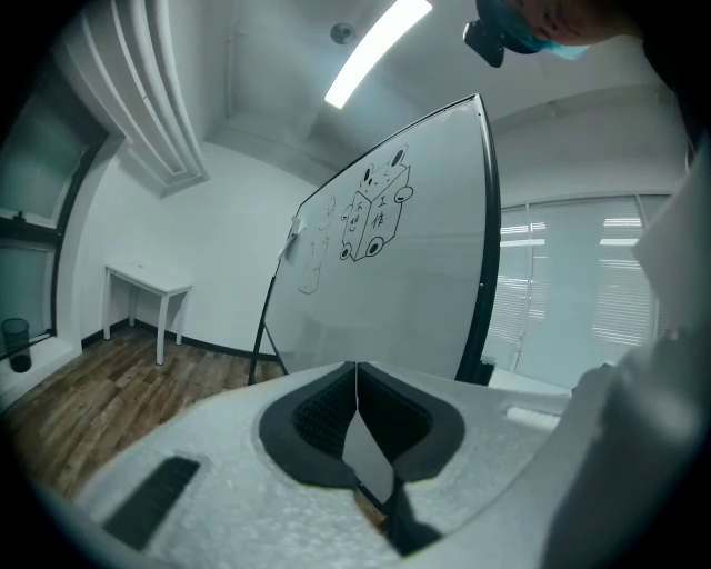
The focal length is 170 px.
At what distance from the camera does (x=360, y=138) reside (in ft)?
7.218

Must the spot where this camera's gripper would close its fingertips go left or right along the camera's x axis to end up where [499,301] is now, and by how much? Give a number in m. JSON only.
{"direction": "right", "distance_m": 1.336}

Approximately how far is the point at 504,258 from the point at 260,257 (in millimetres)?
2717

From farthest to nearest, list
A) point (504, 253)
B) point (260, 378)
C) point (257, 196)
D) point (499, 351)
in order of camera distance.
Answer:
point (257, 196) → point (260, 378) → point (504, 253) → point (499, 351)

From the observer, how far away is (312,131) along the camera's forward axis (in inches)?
84.53

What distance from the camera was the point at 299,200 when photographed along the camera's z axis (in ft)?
6.878

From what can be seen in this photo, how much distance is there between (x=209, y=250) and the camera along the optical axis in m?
1.608

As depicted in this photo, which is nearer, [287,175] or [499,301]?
[499,301]

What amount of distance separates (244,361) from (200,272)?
1219mm

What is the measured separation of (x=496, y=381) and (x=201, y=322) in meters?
2.937

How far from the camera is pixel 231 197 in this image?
1.676 meters

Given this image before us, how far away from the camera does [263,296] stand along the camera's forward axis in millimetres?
1957

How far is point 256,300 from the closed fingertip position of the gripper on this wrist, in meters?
2.203

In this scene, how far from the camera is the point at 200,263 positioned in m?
1.564

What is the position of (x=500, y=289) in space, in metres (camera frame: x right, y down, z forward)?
(1.374, 0.075, 1.299)

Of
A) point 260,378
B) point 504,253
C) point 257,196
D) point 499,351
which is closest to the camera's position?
point 499,351

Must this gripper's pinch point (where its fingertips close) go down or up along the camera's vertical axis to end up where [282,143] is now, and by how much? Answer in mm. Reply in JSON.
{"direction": "up", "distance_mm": 2128}

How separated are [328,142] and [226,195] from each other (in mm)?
1814

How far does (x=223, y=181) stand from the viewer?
1602mm

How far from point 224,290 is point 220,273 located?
20.8cm

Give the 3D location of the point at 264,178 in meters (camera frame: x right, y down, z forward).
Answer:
(-1.191, -1.364, 1.850)

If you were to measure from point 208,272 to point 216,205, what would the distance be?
32.82 inches

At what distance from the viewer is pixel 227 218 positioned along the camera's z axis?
167.8 cm

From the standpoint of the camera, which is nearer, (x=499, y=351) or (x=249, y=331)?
(x=499, y=351)

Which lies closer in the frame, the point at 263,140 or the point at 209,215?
the point at 209,215

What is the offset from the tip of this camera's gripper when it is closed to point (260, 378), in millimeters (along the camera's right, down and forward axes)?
(-1057, 1019, 1451)

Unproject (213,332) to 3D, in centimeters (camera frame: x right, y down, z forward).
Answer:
(-175.6, 63.7, 167.2)
